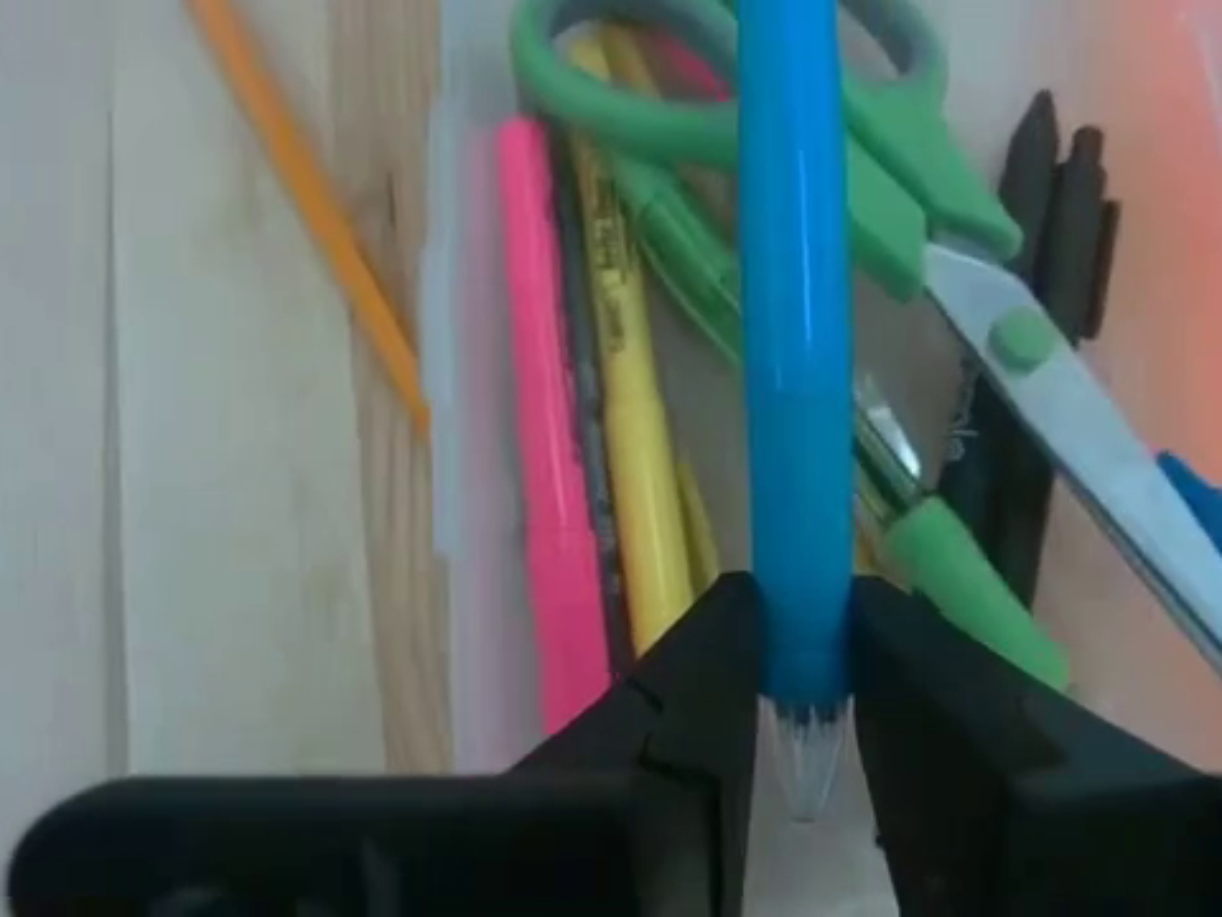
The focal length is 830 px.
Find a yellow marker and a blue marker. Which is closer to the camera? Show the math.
Yellow marker: at (635, 411), depth ≈ 14.5 cm
Blue marker: at (795, 182), depth ≈ 9.5 cm
Comparison: 9.5 < 14.5
Closer to the camera: blue marker
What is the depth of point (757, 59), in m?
0.096
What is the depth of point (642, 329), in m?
0.151
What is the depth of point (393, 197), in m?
0.167
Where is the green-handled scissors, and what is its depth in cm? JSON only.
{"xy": [917, 192], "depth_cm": 14.1}
